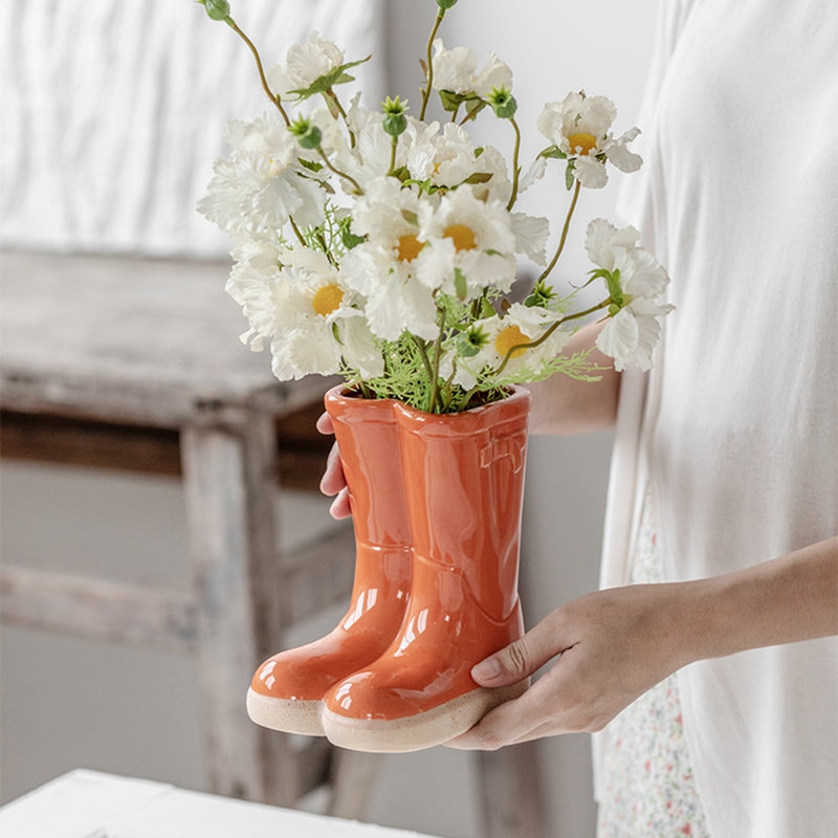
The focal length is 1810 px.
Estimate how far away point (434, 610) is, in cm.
105.0
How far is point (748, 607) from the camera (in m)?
1.038
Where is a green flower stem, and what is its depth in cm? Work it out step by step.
Pixel: (549, 333)
Edge pixels: (489, 373), (610, 298)
Size in the image = √((610 − 489)² + (373 − 298)²) = 142 px
Actual size ≈ 7.5 cm
Distance = focal length × actual size ÷ size in the image = 1810 × 7.5 ÷ 142 = 95.6 cm
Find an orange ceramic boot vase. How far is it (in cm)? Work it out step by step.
Pixel: (445, 582)
Edge pixels: (401, 749), (517, 388)
Size in the image = √((517 − 401)² + (749 − 388)²) = 379 px
Actual size ≈ 21.7 cm
Distance = focal length × actual size ÷ size in the image = 1810 × 21.7 ÷ 379 = 103.6 cm
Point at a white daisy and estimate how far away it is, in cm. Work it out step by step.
Pixel: (629, 294)
Edge pixels: (607, 221), (641, 369)
Size in the image = √((641 − 607)² + (369 − 221)²) = 152 px
Actual size ≈ 8.1 cm
Distance = focal length × actual size ÷ size in the image = 1810 × 8.1 ÷ 152 = 96.5 cm
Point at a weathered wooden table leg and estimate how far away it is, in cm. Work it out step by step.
Pixel: (235, 601)
Edge pixels: (228, 425), (250, 799)
Size in the image = √((250 − 228)² + (799 − 425)²) = 375 px
Actual size ≈ 35.9 cm
Distance = focal length × actual size ÷ size in the image = 1810 × 35.9 ÷ 375 = 173.3 cm
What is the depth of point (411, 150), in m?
0.939
